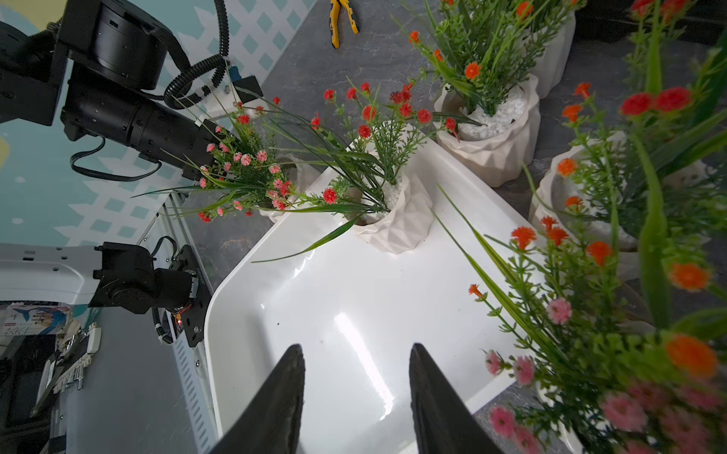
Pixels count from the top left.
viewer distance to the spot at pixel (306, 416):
301 mm
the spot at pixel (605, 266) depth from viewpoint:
111 mm
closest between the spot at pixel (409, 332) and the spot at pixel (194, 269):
the spot at pixel (409, 332)
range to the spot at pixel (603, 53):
257 mm
